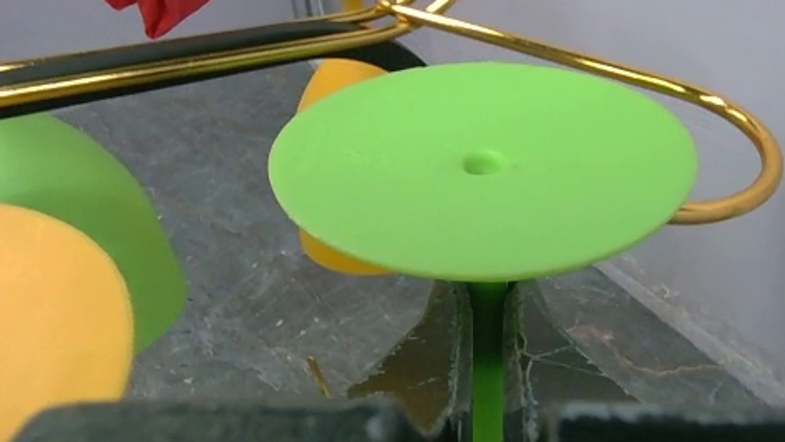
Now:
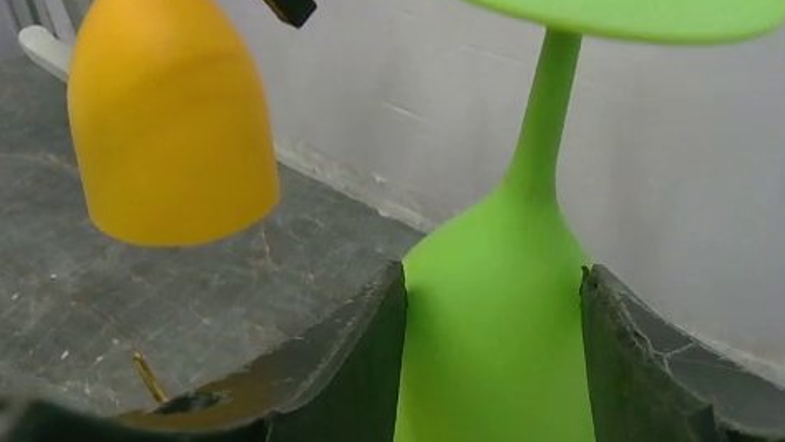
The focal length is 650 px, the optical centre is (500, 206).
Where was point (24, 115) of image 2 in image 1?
[287, 105]
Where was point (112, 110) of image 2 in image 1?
hidden
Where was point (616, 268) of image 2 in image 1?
[777, 344]
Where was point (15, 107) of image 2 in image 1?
[283, 97]
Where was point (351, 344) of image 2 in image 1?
on the gripper
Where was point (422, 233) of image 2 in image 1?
hidden
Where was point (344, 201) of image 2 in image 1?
hidden
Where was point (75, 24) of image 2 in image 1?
hidden
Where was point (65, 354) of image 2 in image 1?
[279, 323]
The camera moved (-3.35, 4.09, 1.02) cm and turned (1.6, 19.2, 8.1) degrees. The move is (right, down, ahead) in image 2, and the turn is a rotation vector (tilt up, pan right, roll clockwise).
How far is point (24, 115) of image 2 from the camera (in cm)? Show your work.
In image 1: (287, 105)
Lens distortion: small
Without the rotation = (287, 105) rotated by (-1.6, -19.2, -8.1) degrees = (-8, 160)
Parallax in y = 160 − 115 = 45 px
Pixels from centre = 160 − 206 = -46 px
Depth = (focal length × move down − pixels from centre × move ahead) ÷ parallax = (650 × 4.09 − (-46) × 1.02) ÷ 45 = (2658.5 − (-46.92)) ÷ 45 = 2705.42 ÷ 45 = 60.1 cm
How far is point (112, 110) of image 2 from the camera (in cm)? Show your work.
In image 1: hidden, so can't triangulate
Depth by eye ≈ 24.2 cm
